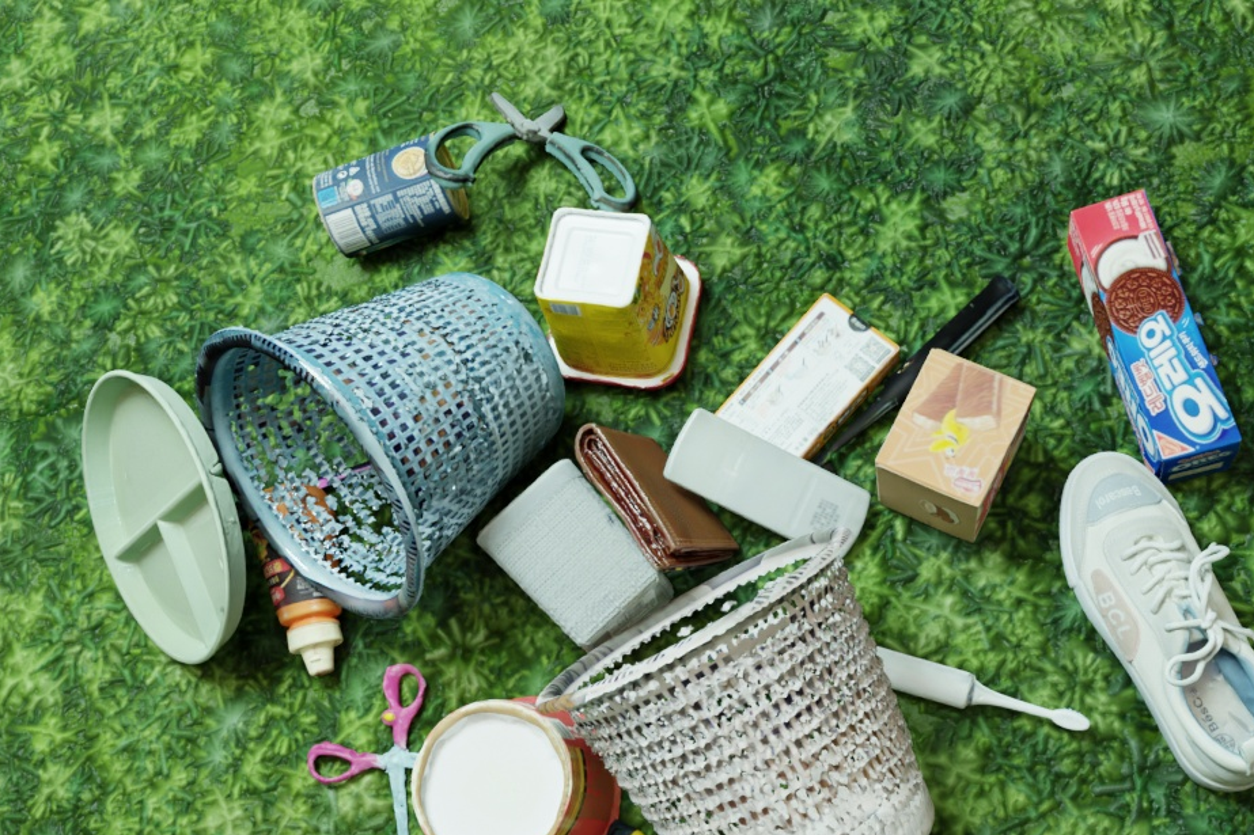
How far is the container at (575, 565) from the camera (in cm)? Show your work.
Edge pixels: (518, 494), (627, 626)
True size across the view ≈ 12.5 cm
Size in pixels = √((627 - 518)² + (626 - 494)²) = 171 px
Focal length ≈ 1250 px
Distance = focal length × true size / size in pixels = 1250 × 12.5 / 171 = 91.4 cm
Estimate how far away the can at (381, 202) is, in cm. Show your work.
Edge pixels: (329, 236), (464, 189)
True size across the view ≈ 12.0 cm
Size in pixels = √((464 - 329)² + (236 - 189)²) = 143 px
Distance = focal length × true size / size in pixels = 1250 × 12.0 / 143 = 104.9 cm
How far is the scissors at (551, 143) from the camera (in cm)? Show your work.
Edge pixels: (424, 154), (635, 183)
True size across the view ≈ 17.4 cm
Size in pixels = √((635 - 424)² + (183 - 154)²) = 213 px
Distance = focal length × true size / size in pixels = 1250 × 17.4 / 213 = 102.1 cm
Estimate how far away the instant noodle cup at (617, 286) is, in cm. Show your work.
Edge pixels: (617, 211), (617, 386)
True size across the view ≈ 13.3 cm
Size in pixels = 386 - 211 = 175 px
Distance = focal length × true size / size in pixels = 1250 × 13.3 / 175 = 95.0 cm
